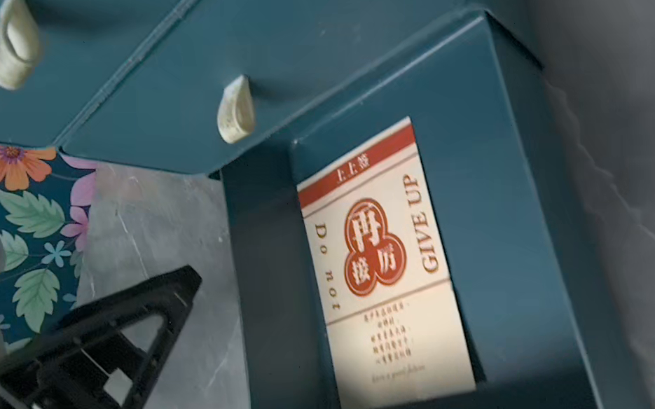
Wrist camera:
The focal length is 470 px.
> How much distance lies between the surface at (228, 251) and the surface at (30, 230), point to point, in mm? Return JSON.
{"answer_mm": 418}
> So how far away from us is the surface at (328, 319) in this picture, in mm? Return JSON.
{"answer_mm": 301}
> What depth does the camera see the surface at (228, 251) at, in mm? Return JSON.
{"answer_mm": 388}
